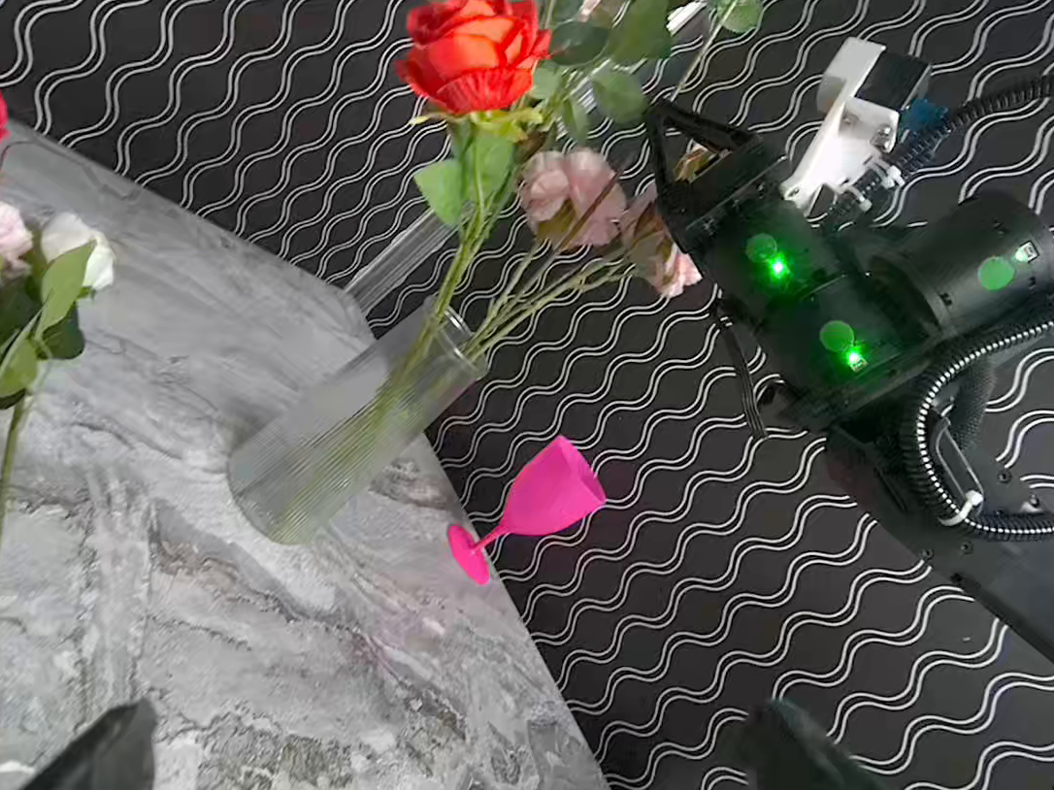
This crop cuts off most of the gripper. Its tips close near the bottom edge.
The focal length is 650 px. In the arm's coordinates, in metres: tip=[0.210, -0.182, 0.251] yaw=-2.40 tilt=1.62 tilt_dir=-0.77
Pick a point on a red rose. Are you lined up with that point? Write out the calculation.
Red rose: at (484, 43)
Going straight down, the gripper lands: below the picture
Offset right in the picture ≈ -0.066 m
Offset up in the picture ≈ 0.299 m
Picture right, in the arm's axes = (cos(yaw), sin(yaw)) = (cos(-2.40), sin(-2.40)) = (-0.737, -0.675)
Picture up, in the arm's axes = (-sin(yaw), cos(yaw)) = (0.675, -0.737)
Move = offset right × picture right + offset up × picture up = -0.066 × (-0.737, -0.675) + 0.299 × (0.675, -0.737) = (0.250, -0.176) m
New position = tip + move = (0.210, -0.182) + (0.250, -0.176) = (0.460, -0.358) m
Length of the move = √(0.250² + (-0.176)²) = 0.306 m
Lined up (within 0.02 m)? 0.306 ≥ 0.02, so no
